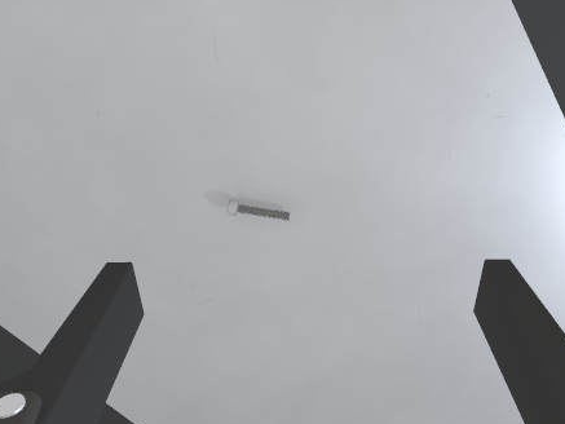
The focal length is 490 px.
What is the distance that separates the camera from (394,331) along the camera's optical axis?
27.4 cm

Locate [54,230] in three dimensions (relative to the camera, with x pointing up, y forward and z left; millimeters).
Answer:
(-10, 251, 113)

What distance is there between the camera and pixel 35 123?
226 millimetres

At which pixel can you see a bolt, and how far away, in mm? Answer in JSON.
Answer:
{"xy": [263, 212], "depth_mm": 236}

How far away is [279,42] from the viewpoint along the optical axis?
207 millimetres

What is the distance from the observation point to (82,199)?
0.795 ft

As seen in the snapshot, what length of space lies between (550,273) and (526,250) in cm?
2.2

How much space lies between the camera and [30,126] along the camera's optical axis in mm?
227

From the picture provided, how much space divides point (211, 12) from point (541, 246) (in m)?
0.194

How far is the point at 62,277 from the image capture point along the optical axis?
10.37 inches

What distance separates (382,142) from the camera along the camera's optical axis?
224mm

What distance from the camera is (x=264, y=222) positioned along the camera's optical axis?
245 millimetres

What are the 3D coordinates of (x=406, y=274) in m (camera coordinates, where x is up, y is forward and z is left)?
(-0.034, 0.256, -0.067)
